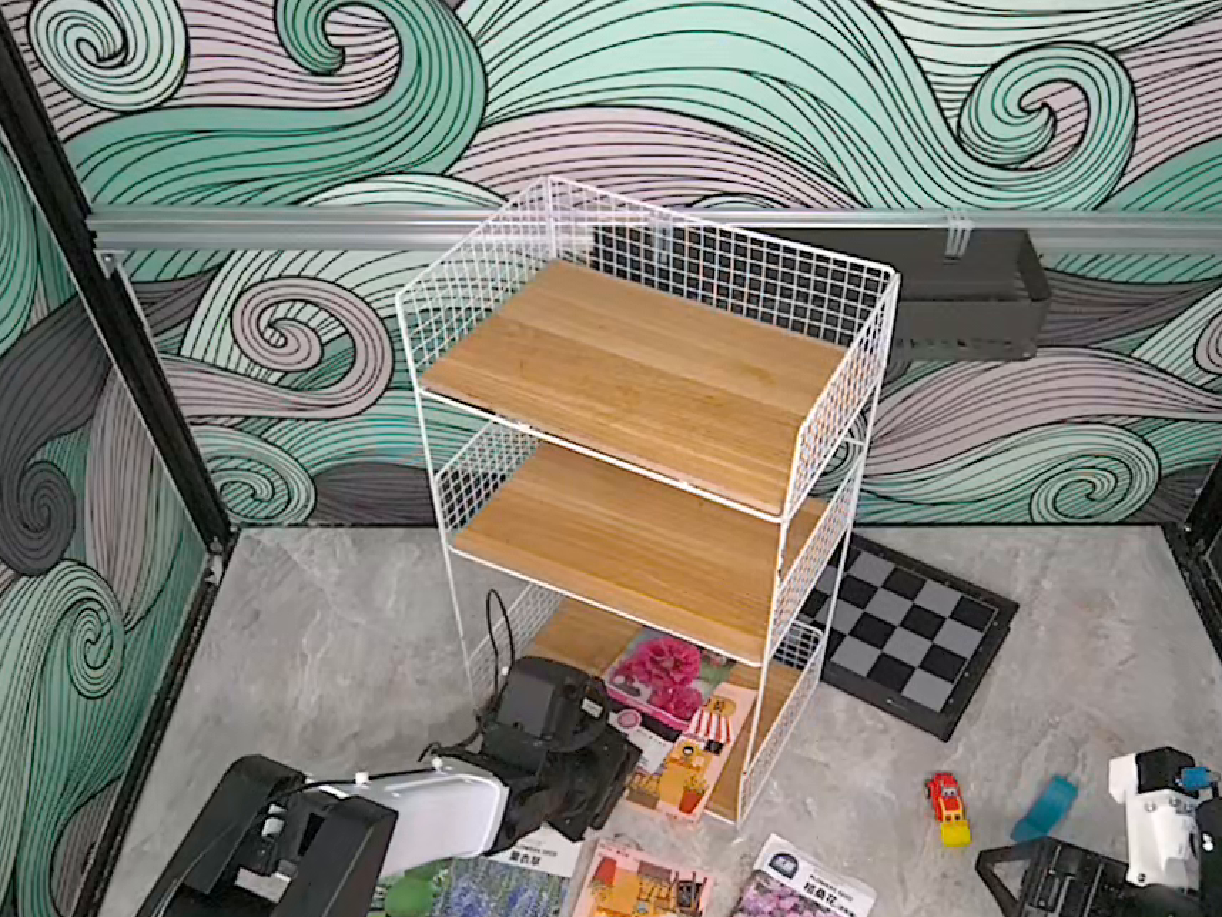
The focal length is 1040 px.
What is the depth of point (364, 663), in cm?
111.8
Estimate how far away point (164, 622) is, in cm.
116.7
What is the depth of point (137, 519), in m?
1.111
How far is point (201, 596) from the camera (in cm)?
124.6
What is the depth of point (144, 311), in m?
1.055
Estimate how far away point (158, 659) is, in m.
1.162
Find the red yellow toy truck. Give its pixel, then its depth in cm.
(944, 792), 97.8 cm
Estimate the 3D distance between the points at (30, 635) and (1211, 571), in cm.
128.3
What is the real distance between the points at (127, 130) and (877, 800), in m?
0.924
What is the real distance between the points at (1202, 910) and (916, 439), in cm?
70.9
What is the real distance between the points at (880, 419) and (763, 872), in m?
0.534
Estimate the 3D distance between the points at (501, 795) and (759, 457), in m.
0.289
